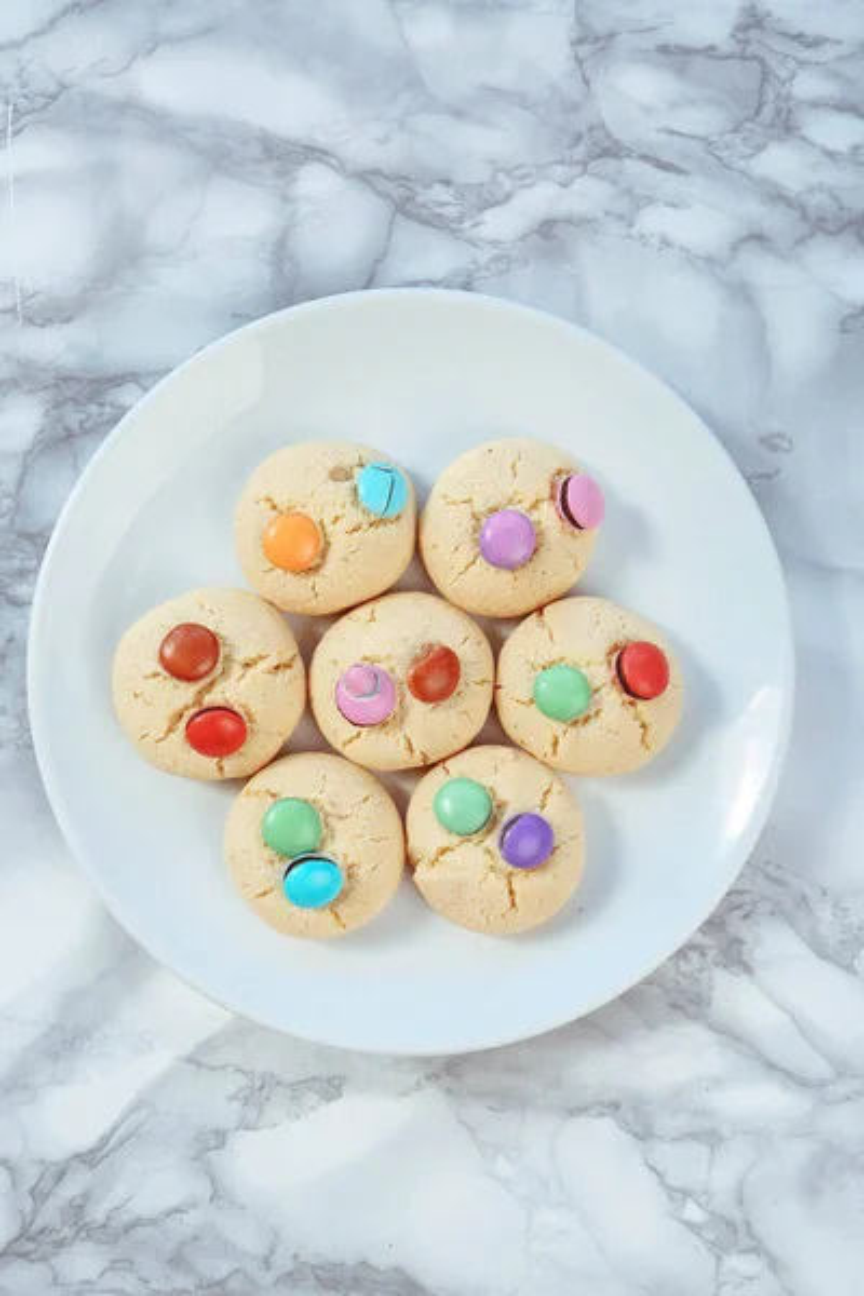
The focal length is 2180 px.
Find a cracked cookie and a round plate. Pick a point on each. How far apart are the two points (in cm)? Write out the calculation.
Cracked cookie: at (495, 841), depth ≈ 53.4 cm
Round plate: at (424, 426), depth ≈ 55.1 cm
Difference in the image plane ≈ 10.5 cm
Depth difference = 55.1 - 53.4 = 1.7 cm
Total distance = sqrt(difference in the image plane^2 + depth difference^2) = sqrt(10.5^2 + 1.7^2) = 10.6 cm
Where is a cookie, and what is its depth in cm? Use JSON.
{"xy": [314, 845], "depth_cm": 52.9}
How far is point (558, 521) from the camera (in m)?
0.532
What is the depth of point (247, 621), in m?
0.532
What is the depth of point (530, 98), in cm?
57.1
